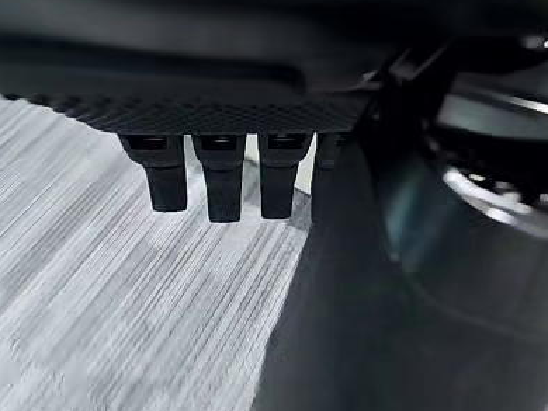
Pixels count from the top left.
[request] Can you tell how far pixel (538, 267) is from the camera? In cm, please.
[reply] 5.8 centimetres
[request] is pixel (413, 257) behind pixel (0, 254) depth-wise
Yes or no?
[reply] no
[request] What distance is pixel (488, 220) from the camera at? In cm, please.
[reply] 5.7 centimetres
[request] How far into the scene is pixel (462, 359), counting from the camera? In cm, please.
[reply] 6.8 centimetres
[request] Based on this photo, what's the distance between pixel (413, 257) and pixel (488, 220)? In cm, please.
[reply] 1.1 centimetres
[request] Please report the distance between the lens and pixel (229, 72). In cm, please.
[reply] 6.0 centimetres
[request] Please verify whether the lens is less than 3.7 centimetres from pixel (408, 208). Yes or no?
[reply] no
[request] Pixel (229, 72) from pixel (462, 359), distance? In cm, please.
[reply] 5.6 centimetres
